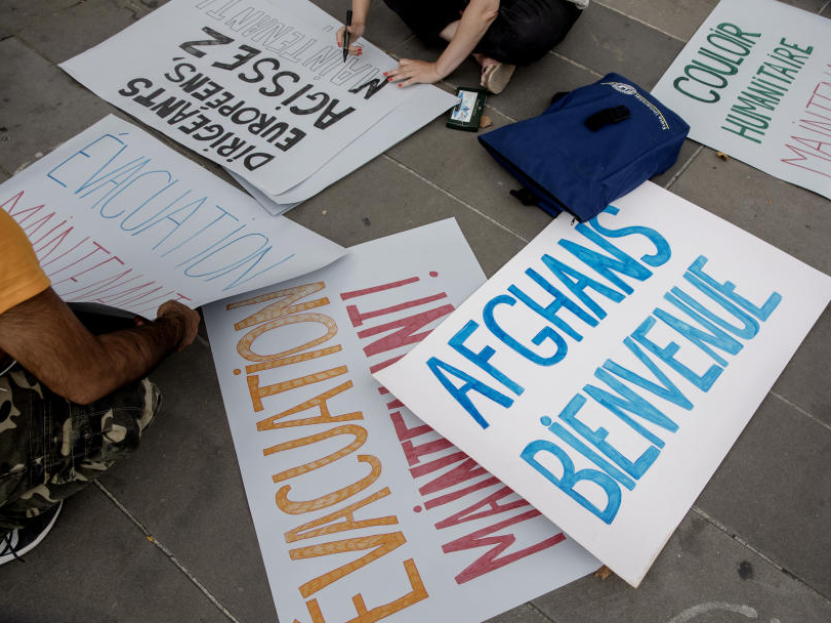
Q: Tell me if the surface at [82, 422] is nearer to the camera than 2 meters. Write 1 for yes and 0 for no.
A: 1
Q: Can you tell how far the blue backpack at pixel [588, 147] is from the camera, in m?
A: 1.39 meters
Q: Could you estimate how far the protest sign at pixel [613, 367] is from the camera, in m?
A: 1.24 meters
Q: How far away from the viewer does the surface at [489, 268] sit, in m?
A: 1.36 meters
Q: Could you tell me how far apart the blue backpack at pixel [588, 147] and the protest sign at pixel [613, 367] really are, in m?
A: 0.45 meters
Q: Depth of the surface at [203, 232] from the viewer, in m?
A: 1.34 meters
